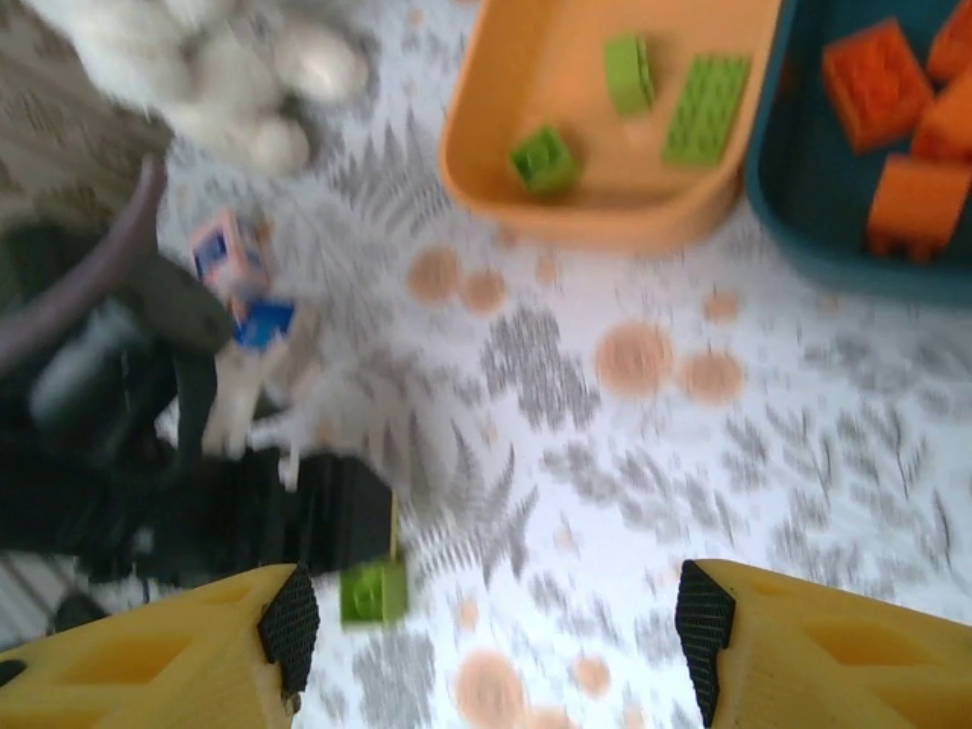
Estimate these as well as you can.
Q1. Operator question: how far should I jog the arm left/right and up/down to center on the long green brick near (x=706, y=110)?
A1. About 121 millimetres to the right and 61 millimetres up.

Q2. Tell me how the hand must move, in its own frame, to be at the small red plastic brick near (x=878, y=90).
A2. Should be 185 millimetres to the right, 72 millimetres up and 237 millimetres forward.

Q3. how far do I still have to push forward to be even with the long green brick near (x=706, y=110)
A3. About 284 millimetres.

